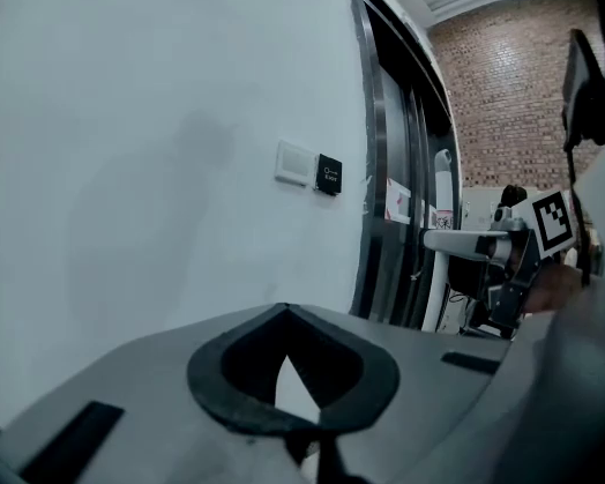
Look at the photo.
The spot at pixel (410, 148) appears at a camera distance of 105.3 centimeters.
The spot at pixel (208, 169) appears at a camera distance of 25.6 centimeters.
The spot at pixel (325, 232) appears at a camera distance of 43.4 centimeters.
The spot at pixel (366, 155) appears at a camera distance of 49.8 centimeters.
